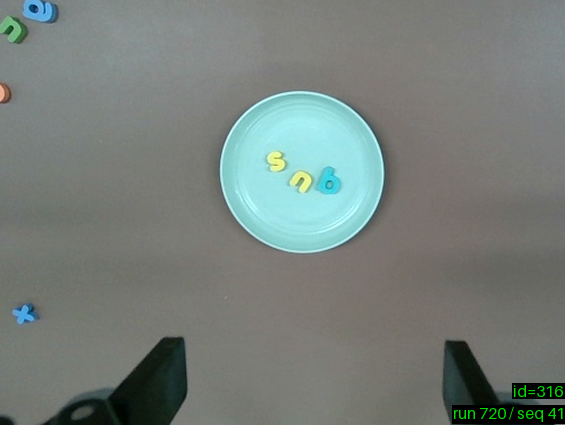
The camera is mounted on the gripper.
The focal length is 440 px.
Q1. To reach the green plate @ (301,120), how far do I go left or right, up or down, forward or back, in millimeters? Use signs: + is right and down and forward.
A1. (-41, -100, +391)

